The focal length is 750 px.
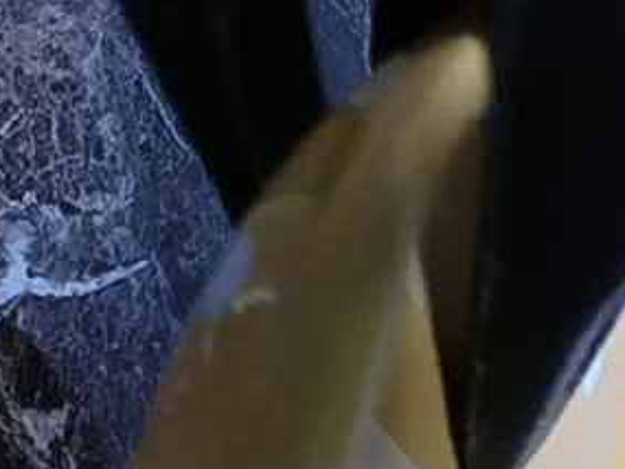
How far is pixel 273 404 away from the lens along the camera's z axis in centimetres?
5.8

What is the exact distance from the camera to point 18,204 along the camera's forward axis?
0.200 metres

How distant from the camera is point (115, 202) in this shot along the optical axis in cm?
22.6

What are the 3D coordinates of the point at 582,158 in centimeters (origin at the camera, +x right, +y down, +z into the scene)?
(1.8, -0.5, 4.9)

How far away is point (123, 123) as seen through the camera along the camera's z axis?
0.233 metres

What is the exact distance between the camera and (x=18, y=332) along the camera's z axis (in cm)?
19.3

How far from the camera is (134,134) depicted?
9.28 inches

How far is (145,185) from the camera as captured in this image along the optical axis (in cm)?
23.6

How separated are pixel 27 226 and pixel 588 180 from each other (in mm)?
181

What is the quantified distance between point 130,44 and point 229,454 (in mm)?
207

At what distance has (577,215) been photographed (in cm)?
5.2

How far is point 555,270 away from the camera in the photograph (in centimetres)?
5.6

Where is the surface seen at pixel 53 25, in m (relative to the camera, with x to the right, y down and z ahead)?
(-0.080, -0.066, 0.218)

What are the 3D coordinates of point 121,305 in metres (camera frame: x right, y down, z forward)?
(-0.058, 0.021, 0.221)
